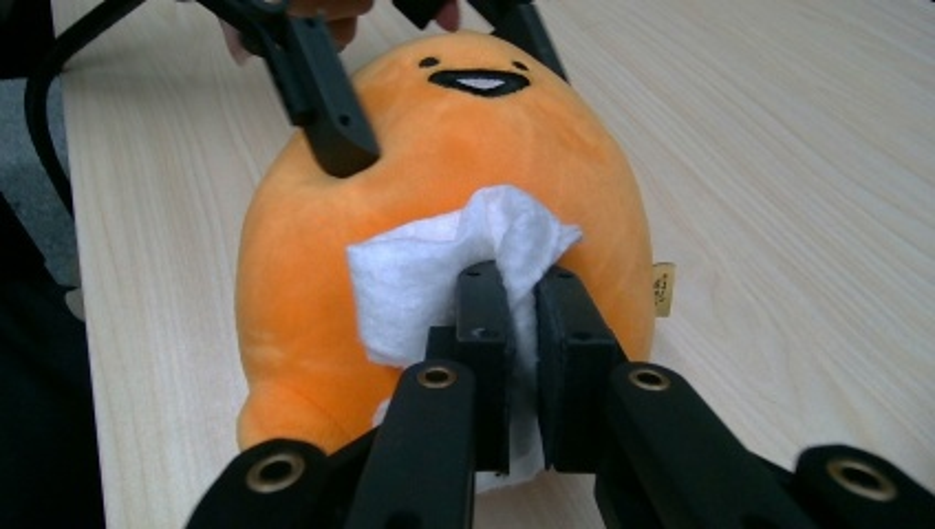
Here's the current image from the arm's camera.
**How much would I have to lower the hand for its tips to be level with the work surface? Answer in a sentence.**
The drop is 8.2 centimetres.

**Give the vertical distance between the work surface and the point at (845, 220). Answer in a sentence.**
Its height is 0.0 centimetres.

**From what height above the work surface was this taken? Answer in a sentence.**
It's 17.8 centimetres up.

